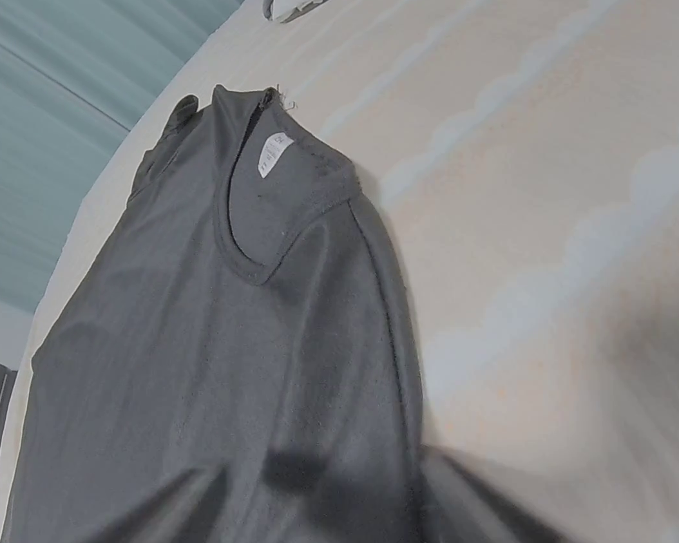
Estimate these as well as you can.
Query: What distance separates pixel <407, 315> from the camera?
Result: 10.7 cm.
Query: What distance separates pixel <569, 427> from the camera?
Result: 6.8 cm.
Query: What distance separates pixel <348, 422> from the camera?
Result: 11.5 cm.
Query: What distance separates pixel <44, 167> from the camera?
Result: 130.2 cm.
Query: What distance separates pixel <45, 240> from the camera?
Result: 158.5 cm.
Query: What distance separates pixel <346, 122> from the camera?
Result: 18.2 cm.
